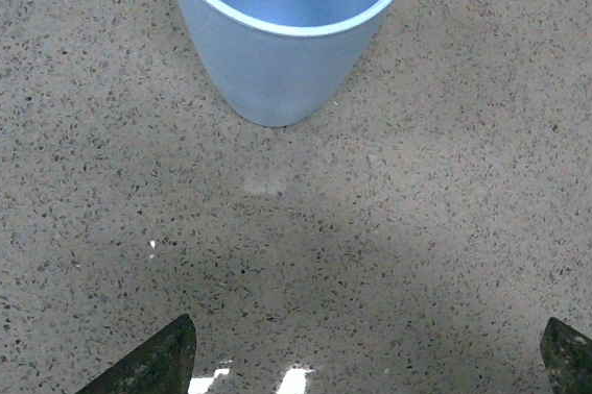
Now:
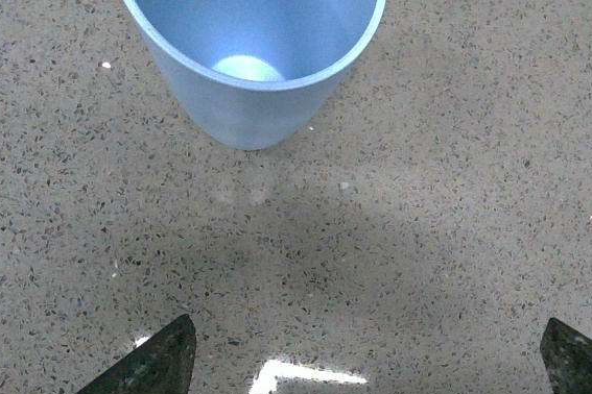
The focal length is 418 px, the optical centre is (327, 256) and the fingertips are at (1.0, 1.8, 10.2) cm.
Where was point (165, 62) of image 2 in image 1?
[195, 14]
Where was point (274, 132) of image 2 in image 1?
[302, 97]
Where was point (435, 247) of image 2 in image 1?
[468, 216]
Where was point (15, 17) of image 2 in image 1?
[46, 12]
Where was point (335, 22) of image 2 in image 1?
out of view
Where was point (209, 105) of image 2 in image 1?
[236, 64]
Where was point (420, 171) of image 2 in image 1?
[447, 140]
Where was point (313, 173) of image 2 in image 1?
[341, 147]
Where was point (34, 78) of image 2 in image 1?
[67, 69]
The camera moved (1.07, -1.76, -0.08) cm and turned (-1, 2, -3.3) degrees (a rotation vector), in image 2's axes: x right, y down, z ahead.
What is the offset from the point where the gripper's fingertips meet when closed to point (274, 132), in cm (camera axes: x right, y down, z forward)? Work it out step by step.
Match in image 1: (302, 97)
Lens distortion: small
Without the rotation = (302, 97) rotated by (1, -2, 3.3) degrees = (297, 87)
Disparity in y = 87 - 132 = -45 px
Pixels from centre = 87 - 256 = -169 px
Depth = (focal length * move down - pixels from centre * move ahead) / disparity = (418 * (-1.76) - (-169) * (-0.08)) / (-45) = (-735.68 - 13.52) / (-45) = -749.2 / (-45) = 16.6 cm
Right of the camera = (x - centre x) * depth / focal length = (274 - 327) * 16.6 / 418 = -2.1 cm
Down from the camera = (y - centre y) * depth / focal length = (132 - 256) * 16.6 / 418 = -4.9 cm
Offset = (right, down, depth) - fingertips = (-2.1, -4.9, 16.6) - (1.0, 1.8, 10.2) = (-3.1, -6.7, 6.4) cm
Between the fingers? no
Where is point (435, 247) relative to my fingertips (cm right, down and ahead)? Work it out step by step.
Match in image 1: (468, 216)
Lens distortion: small
Without the rotation = (468, 216) rotated by (1, -2, 3.3) degrees = (454, 217)
Disparity in y = 217 - 247 = -30 px
Pixels from centre = 217 - 256 = -39 px
Depth = (focal length * move down - pixels from centre * move ahead) / disparity = (418 * (-1.76) - (-39) * (-0.08)) / (-30) = (-735.68 - 3.12) / (-30) = -738.8 / (-30) = 24.6 cm
Right of the camera = (x - centre x) * depth / focal length = (435 - 327) * 24.6 / 418 = 6.4 cm
Down from the camera = (y - centre y) * depth / focal length = (247 - 256) * 24.6 / 418 = -0.5 cm
Offset = (right, down, depth) - fingertips = (6.4, -0.5, 24.6) - (1.0, 1.8, 10.2) = (5.4, -2.3, 14.4) cm
Between the fingers? no
